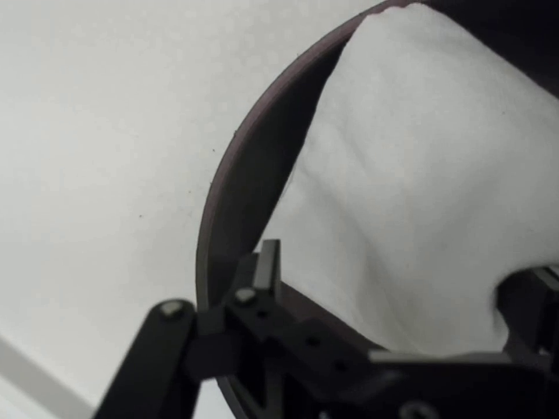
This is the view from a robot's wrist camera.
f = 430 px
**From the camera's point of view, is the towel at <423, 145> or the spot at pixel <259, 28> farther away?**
The spot at pixel <259, 28>

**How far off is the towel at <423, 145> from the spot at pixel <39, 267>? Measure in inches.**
~11.4 in

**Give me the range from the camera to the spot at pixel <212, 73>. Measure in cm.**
~27.3 cm

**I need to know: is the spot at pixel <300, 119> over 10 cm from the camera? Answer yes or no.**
Yes

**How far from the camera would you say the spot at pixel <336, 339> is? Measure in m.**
~0.093 m

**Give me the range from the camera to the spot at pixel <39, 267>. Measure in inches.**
~12.6 in

